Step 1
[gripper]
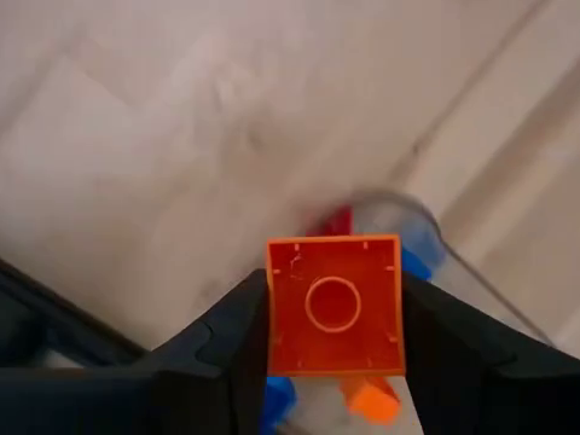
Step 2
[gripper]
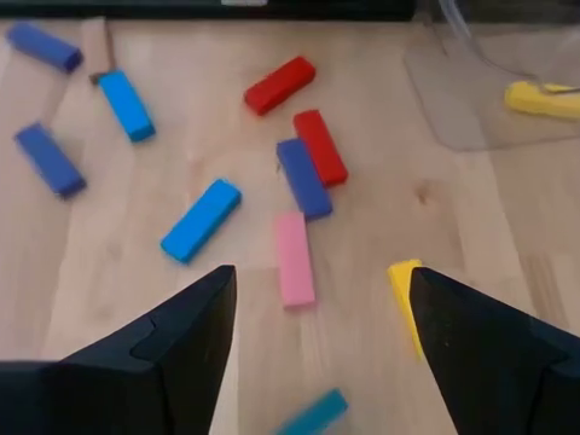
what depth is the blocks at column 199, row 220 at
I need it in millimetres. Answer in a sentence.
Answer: The distance between the lens and the blocks at column 199, row 220 is 312 millimeters.
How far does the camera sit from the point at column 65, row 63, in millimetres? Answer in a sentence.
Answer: The distance between the lens and the point at column 65, row 63 is 381 millimeters.
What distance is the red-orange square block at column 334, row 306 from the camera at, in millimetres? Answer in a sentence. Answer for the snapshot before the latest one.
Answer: The red-orange square block at column 334, row 306 lies at roughly 94 millimeters from the camera.
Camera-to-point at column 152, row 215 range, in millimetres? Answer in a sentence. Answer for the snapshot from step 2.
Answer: The camera's distance to the point at column 152, row 215 comes out to 330 millimeters.
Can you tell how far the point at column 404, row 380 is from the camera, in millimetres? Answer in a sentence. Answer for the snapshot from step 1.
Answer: The point at column 404, row 380 sits 282 millimeters from the camera.
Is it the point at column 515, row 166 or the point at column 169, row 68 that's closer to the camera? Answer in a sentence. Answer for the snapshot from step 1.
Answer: Looking at the point at column 515, row 166 and the point at column 169, row 68, the camera sits closer to the point at column 169, row 68.
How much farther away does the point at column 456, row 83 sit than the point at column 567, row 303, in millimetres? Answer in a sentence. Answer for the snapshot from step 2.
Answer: The additional distance from the camera to the point at column 456, row 83, beyond the point at column 567, row 303, is 93 millimeters.
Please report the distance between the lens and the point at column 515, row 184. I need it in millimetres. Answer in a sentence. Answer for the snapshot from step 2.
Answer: The camera is separated from the point at column 515, row 184 by 357 millimeters.
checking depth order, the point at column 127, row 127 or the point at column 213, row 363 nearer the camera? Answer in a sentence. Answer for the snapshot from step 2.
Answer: Between the point at column 213, row 363 and the point at column 127, row 127, the nearer to the camera turns out to be the point at column 213, row 363.
